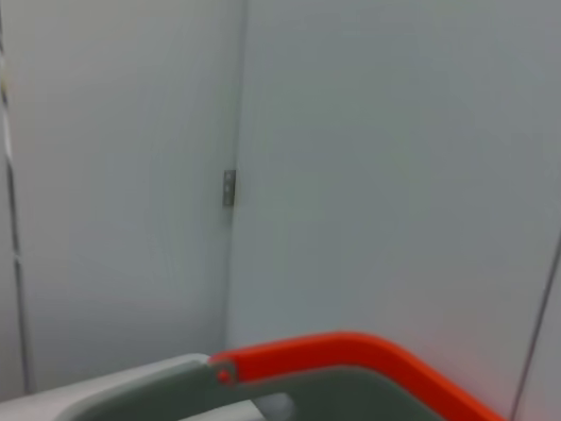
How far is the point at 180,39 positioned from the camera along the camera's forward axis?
0.696m

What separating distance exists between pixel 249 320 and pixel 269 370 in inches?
11.80

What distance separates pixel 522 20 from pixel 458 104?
2.88 inches

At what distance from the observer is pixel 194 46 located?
0.703 metres

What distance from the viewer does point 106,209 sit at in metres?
0.750

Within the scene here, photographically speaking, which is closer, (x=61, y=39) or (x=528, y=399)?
(x=528, y=399)

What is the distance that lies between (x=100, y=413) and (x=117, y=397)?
1.4 centimetres

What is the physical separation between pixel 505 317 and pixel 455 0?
0.724 ft

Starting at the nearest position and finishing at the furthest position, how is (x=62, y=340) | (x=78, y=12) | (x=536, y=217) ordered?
(x=536, y=217) < (x=78, y=12) < (x=62, y=340)

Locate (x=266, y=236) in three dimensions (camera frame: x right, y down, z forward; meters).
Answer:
(-0.016, 0.029, 0.708)

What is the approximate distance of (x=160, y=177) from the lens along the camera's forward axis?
75.3cm

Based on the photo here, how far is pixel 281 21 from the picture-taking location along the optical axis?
63.3 centimetres

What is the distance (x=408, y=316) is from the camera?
0.523m

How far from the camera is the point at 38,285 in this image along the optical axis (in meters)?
0.761

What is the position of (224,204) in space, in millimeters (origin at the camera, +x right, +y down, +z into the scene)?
(-67, -7, 767)

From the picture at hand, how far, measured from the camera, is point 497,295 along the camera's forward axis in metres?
0.440

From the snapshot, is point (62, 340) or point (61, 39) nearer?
point (61, 39)

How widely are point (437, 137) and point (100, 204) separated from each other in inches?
16.61

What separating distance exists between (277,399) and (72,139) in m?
0.382

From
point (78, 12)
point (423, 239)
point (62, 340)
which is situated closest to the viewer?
point (423, 239)

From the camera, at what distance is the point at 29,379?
79.6cm

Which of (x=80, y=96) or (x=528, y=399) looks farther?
(x=80, y=96)

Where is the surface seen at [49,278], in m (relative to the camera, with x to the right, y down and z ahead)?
(-0.271, 0.079, 0.761)
